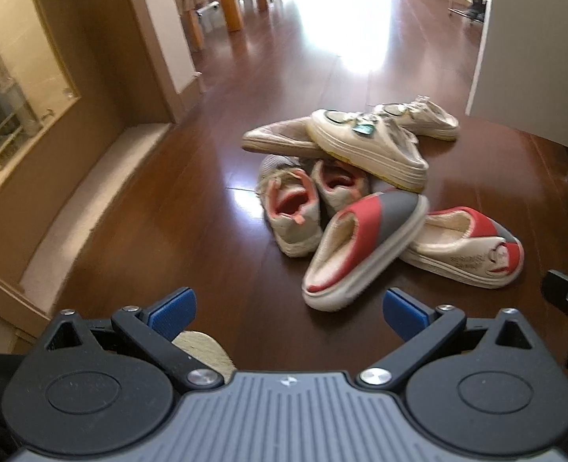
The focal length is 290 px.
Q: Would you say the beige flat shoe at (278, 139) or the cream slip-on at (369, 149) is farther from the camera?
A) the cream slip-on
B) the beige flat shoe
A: B)
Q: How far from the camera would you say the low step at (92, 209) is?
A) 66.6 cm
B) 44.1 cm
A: A)
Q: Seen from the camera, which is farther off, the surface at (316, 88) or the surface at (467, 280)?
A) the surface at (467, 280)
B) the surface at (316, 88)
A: B)
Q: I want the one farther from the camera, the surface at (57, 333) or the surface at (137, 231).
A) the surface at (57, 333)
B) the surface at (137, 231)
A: B)
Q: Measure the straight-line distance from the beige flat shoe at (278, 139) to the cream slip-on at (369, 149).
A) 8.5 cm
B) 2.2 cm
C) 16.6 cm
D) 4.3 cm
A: C)
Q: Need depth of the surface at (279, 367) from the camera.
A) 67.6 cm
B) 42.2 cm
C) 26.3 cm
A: B)
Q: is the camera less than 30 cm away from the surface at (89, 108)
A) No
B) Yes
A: A)
